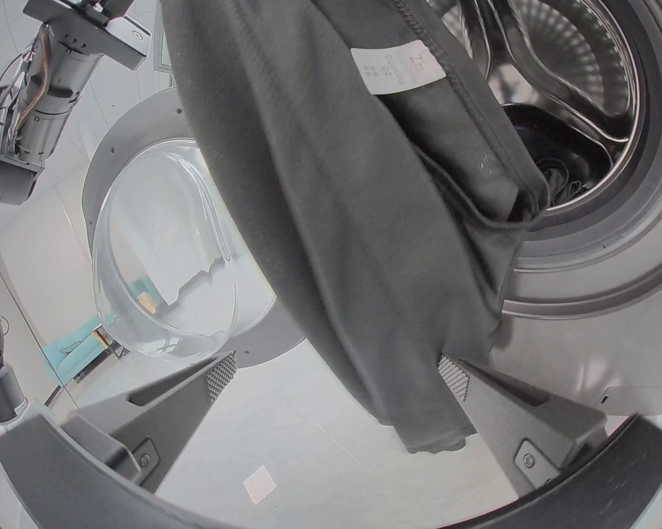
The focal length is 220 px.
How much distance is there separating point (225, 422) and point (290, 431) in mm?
219

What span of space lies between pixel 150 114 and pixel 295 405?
634mm

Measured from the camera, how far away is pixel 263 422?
0.458 metres

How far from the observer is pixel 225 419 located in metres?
0.499

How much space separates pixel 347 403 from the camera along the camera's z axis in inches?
17.15

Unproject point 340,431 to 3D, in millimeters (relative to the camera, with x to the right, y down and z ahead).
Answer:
(18, 338, 380)

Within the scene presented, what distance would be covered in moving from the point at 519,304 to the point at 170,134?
1.567 feet

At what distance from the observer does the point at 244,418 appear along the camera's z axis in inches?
19.12

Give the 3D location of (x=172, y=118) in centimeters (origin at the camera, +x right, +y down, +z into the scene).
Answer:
(-21.0, -18.7, 20.6)

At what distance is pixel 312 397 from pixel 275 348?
0.791 feet

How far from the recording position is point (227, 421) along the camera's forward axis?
1.612 ft

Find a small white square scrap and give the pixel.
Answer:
(259, 485)

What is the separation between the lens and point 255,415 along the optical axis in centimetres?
48.6

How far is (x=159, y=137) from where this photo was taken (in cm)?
21.2

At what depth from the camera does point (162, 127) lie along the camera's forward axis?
20.8 centimetres
